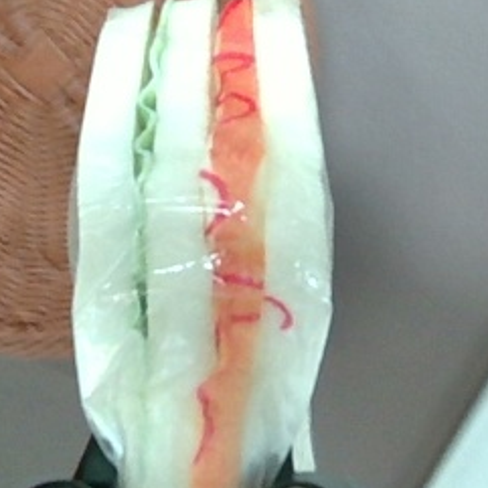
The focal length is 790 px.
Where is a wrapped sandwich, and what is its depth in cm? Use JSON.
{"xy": [201, 298], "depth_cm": 14.6}
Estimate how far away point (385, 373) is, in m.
0.45
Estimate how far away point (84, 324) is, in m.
0.15
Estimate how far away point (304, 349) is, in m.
0.14
